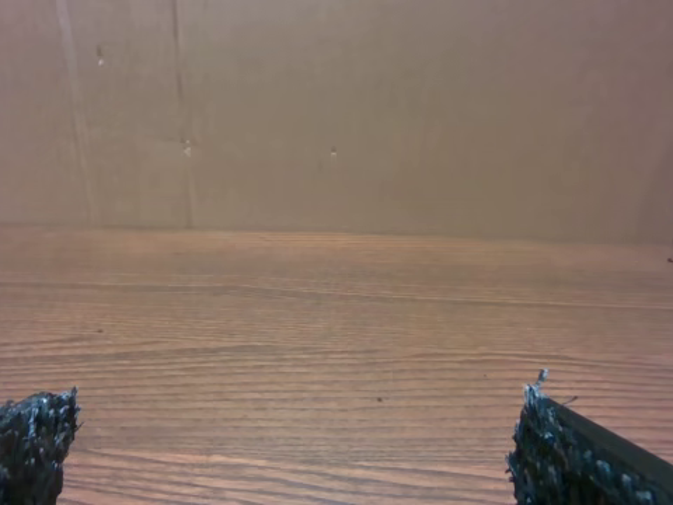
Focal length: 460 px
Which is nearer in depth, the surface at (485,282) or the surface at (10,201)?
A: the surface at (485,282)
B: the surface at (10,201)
A

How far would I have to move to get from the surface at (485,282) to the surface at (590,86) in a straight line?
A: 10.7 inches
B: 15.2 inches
A

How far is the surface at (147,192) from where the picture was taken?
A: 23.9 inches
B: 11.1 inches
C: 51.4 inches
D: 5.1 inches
A

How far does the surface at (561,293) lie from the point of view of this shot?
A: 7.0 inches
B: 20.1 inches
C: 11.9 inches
B

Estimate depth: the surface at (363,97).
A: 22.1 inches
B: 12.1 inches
A

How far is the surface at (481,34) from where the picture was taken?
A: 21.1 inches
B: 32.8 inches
A

